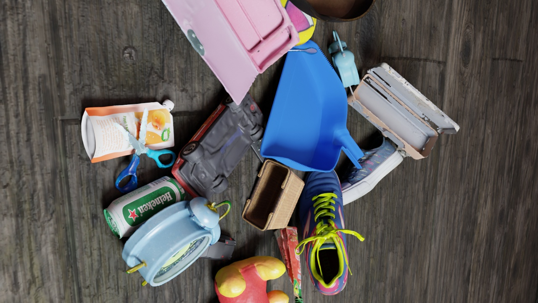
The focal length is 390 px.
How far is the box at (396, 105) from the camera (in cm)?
80.8
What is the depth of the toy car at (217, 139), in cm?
58.2
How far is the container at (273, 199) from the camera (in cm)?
66.9
